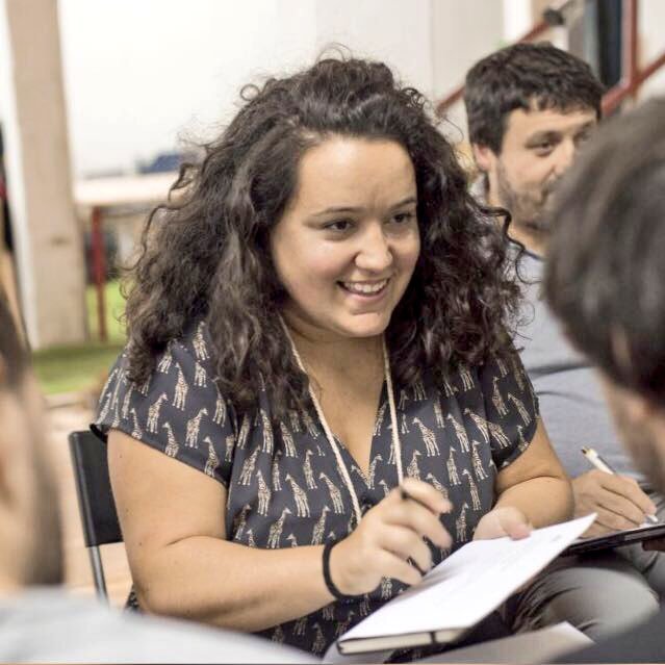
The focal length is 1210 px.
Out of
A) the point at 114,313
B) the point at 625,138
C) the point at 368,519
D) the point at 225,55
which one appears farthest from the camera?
the point at 225,55

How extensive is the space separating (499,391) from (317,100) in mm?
599

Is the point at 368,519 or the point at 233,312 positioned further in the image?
the point at 233,312

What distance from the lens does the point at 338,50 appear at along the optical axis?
2164 millimetres

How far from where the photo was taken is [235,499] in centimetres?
189

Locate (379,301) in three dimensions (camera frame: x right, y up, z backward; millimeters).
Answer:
(77, 51, -1993)

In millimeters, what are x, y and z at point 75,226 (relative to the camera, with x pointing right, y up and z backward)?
(-1498, 619, -7078)

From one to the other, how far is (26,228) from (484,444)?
532cm

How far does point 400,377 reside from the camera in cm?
210

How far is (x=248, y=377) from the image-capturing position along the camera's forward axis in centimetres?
195

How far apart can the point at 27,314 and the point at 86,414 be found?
1825 millimetres

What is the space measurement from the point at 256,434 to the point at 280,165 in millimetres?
438

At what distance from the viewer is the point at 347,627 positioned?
75.1 inches

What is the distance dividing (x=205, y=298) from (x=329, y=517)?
0.44 m

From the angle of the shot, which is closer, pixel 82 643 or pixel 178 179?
pixel 82 643

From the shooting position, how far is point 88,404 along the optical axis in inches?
214

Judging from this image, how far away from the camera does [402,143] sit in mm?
2025

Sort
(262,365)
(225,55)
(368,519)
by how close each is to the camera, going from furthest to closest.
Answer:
(225,55) > (262,365) > (368,519)

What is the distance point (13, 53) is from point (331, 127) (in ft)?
17.0

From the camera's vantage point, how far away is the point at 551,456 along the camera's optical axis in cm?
218

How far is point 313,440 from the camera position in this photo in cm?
197

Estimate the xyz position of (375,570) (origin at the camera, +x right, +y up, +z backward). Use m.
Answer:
(0.06, -0.32, -1.65)
